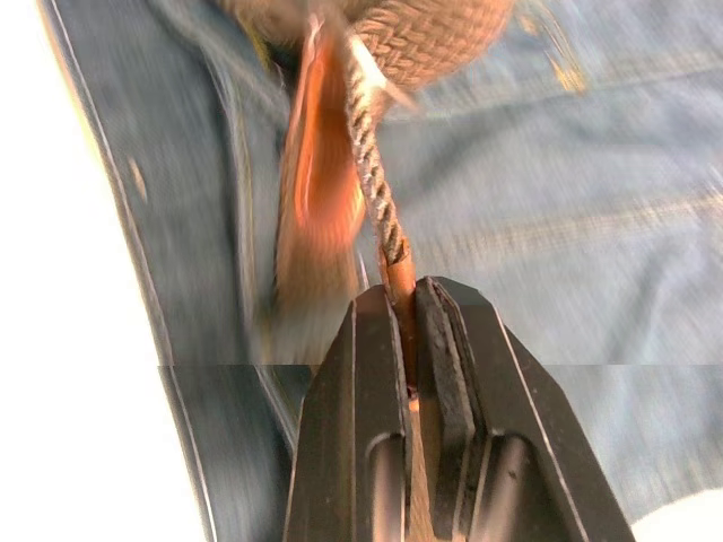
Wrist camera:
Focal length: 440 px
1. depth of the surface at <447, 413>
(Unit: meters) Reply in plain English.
0.061 meters.
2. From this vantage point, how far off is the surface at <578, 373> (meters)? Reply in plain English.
The surface at <578, 373> sits about 0.169 meters away.
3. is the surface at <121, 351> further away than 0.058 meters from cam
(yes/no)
Yes
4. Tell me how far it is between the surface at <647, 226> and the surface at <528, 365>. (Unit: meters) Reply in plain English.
Approximately 0.156 meters.
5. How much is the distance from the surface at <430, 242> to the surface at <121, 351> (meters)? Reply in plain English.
0.109 meters
